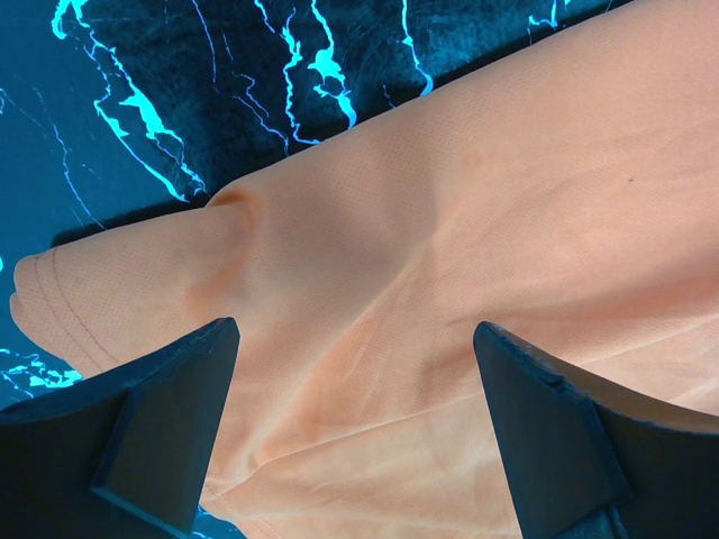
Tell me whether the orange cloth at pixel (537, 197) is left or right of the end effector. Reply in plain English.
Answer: Easy: right.
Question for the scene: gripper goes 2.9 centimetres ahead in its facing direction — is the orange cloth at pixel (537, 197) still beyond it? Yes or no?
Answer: yes
